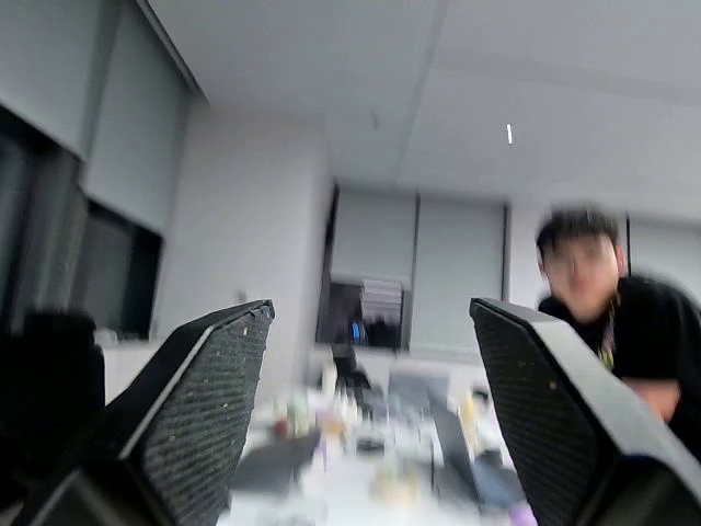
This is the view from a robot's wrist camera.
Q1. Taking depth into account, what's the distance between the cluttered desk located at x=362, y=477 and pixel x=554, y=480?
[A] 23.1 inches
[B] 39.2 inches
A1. B

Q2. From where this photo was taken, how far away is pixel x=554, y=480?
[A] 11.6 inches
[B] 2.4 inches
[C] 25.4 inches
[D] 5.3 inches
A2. B

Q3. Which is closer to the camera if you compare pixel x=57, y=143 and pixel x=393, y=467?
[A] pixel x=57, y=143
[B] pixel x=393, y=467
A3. B

